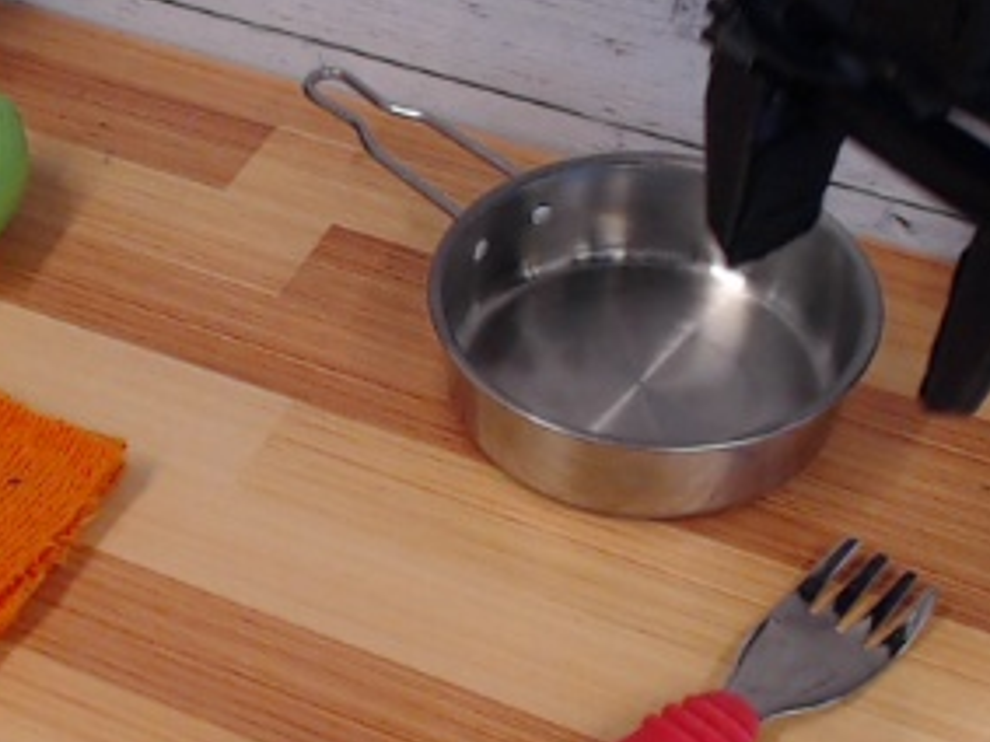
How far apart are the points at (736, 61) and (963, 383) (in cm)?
7.4
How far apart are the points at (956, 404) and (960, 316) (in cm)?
2.0
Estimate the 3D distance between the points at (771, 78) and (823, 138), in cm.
3.2
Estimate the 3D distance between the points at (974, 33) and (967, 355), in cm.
6.2
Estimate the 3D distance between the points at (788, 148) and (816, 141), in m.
0.009
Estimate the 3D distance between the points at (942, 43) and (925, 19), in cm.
0.5
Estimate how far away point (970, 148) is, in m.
0.382
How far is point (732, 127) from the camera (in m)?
0.411
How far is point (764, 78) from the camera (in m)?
0.398
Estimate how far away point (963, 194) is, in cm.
38.2
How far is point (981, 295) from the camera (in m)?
0.376
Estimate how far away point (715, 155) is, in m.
0.420
